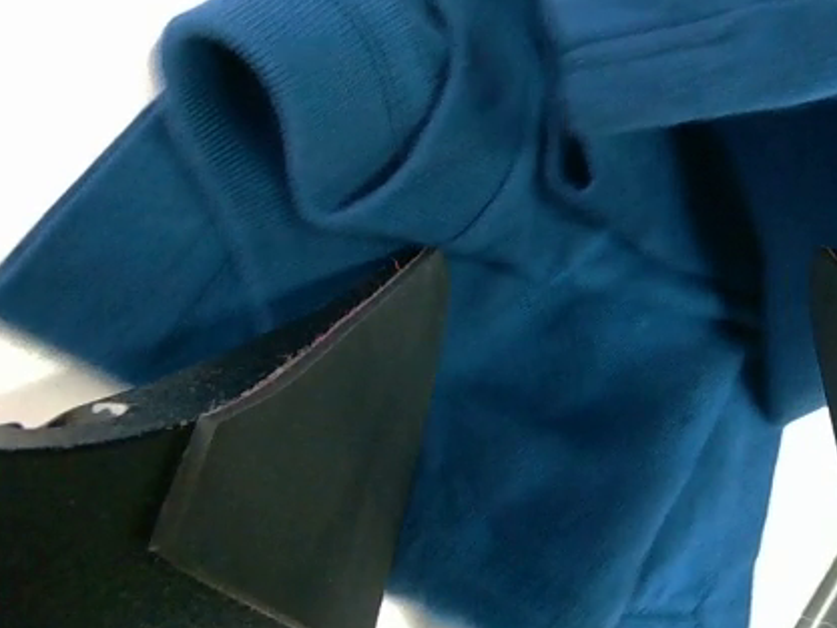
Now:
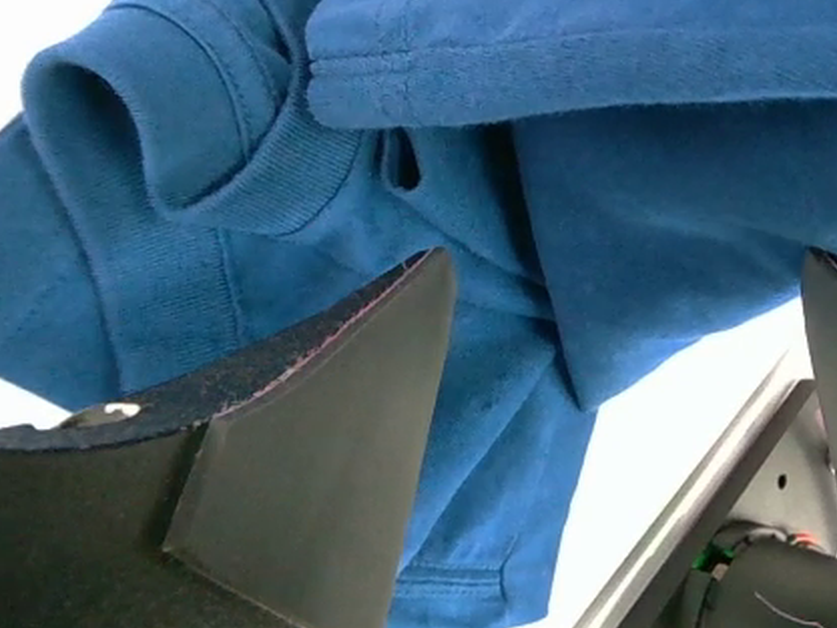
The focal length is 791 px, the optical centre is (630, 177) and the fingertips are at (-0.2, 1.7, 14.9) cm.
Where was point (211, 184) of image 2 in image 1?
[365, 182]
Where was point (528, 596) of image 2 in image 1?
out of view
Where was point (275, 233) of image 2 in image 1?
[434, 241]
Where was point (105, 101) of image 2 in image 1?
[244, 83]
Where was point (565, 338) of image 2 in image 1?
[771, 342]
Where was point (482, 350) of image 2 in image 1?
[670, 358]
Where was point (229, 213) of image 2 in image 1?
[385, 217]
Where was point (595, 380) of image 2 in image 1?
[791, 388]
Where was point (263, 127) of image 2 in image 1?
[419, 115]
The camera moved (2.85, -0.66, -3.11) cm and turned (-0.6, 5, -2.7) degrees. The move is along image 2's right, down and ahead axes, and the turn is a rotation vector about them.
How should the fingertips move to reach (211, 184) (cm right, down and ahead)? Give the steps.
Match in image 1: (365, 182)
Lens distortion: small
Without the rotation = (365, 182) rotated by (0.6, -5, 2.7) degrees = (286, 159)
Shift in x = 286 − 211 = 75 px
Pixels from centre = 286 − 630 = -344 px
Depth = (focal length × move right − pixels from centre × move ahead) ÷ shift = (791 × 2.85 − (-344) × (-3.11)) ÷ 75 = (2254.35 − 1069.84) ÷ 75 = 1184.51 ÷ 75 = 15.8 cm
Right of the camera = (x − centre x) × depth ÷ focal length = (211 − 630) × 15.8 ÷ 791 = -8.4 cm
Down from the camera = (y − centre y) × depth ÷ focal length = (184 − 177) × 15.8 ÷ 791 = 0.1 cm
From the fingertips = (right, down, depth) − fingertips = (-8.4, 0.1, 15.8) − (-0.2, 1.7, 14.9) = (-8.2, -1.6, 0.9) cm
Between the fingers? no
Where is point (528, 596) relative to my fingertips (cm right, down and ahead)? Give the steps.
Match in image 1: out of view, so can't triangulate
Depth ≈ 21.5 cm
Right of the camera = (x − centre x) × depth ÷ focal length = (528 − 630) × 21.5 ÷ 791 = -2.8 cm
Down from the camera = (y − centre y) × depth ÷ focal length = (596 − 177) × 21.5 ÷ 791 = 11.4 cm
From the fingertips = (right, down, depth) − fingertips = (-2.8, 11.4, 21.5) − (-0.2, 1.7, 14.9) = (-2.6, 9.7, 6.6) cm
Between the fingers? no
